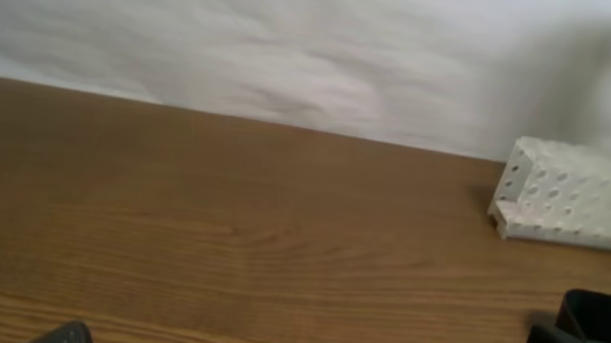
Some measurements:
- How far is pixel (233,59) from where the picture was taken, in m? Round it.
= 0.60
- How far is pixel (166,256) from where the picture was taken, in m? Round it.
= 0.36
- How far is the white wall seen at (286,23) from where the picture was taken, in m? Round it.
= 0.57
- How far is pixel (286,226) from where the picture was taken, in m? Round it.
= 0.42
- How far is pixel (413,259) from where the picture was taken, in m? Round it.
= 0.41
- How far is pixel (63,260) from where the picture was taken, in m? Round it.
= 0.34
